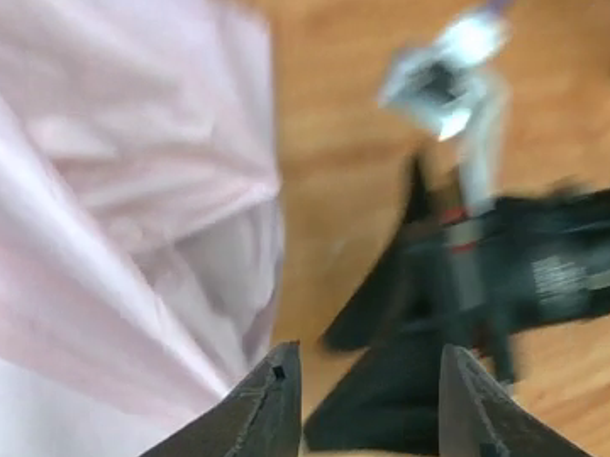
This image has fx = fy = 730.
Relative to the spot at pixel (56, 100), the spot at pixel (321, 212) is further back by 18.2 cm.
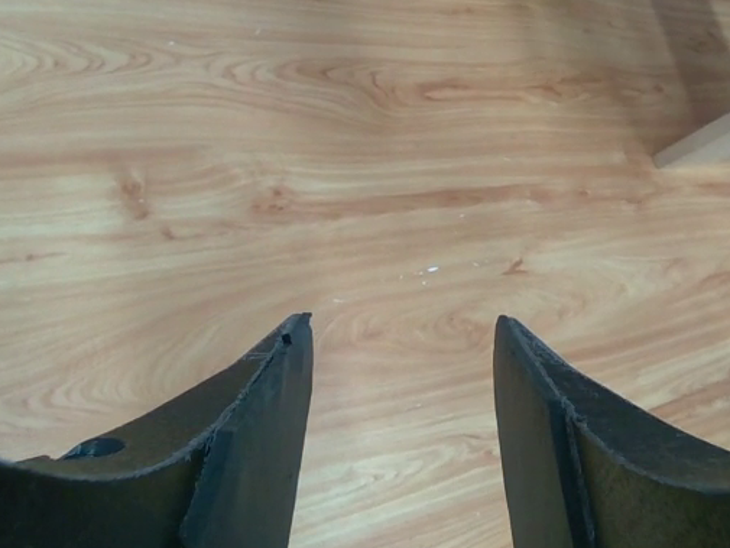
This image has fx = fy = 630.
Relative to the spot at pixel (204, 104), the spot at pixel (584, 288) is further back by 7.9 cm.
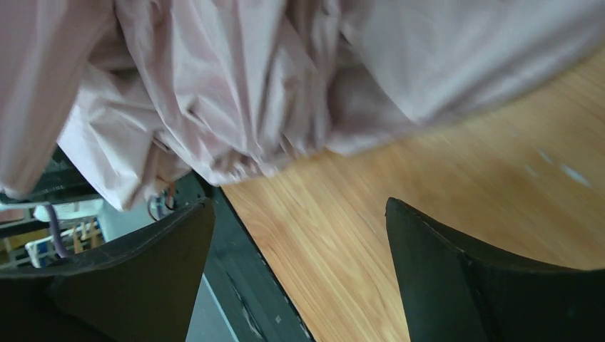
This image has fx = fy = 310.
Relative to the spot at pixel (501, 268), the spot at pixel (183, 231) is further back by 5.1 cm.
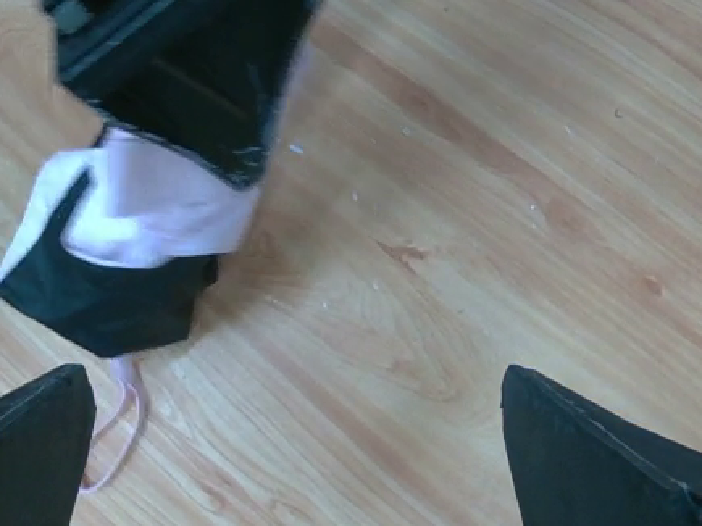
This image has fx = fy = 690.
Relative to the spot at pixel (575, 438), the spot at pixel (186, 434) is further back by 20.9 cm.
